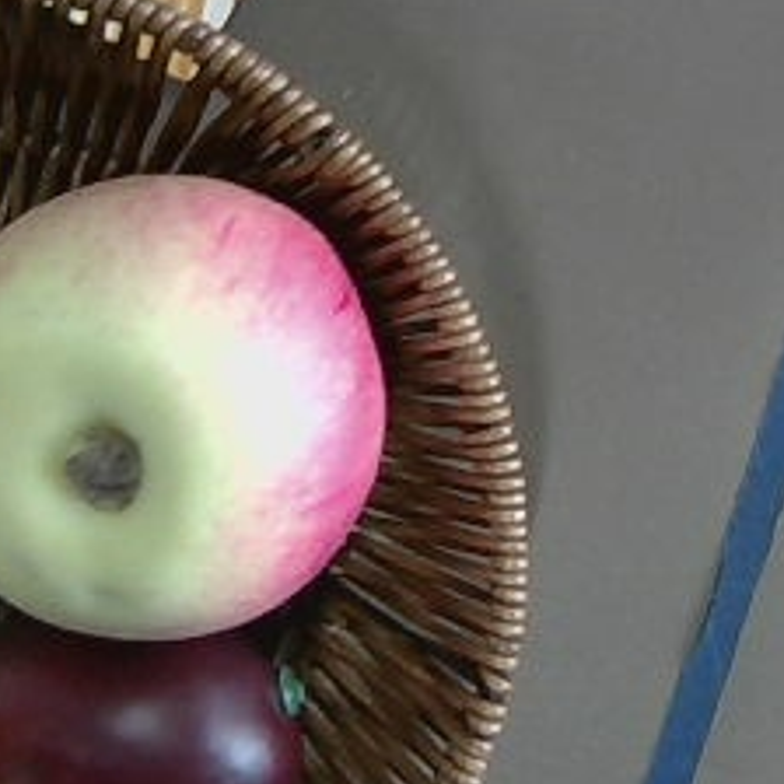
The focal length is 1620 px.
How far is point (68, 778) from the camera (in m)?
0.289
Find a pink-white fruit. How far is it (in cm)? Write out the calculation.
Location: (152, 365)
Edges: (154, 176), (154, 635)
Size in the image = 635 - 176 = 459 px
Physical size ≈ 7.8 cm
Distance = focal length · physical size / size in the image = 1620 · 7.8 / 459 = 27.5 cm
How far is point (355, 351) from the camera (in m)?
0.279
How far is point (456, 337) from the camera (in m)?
0.296
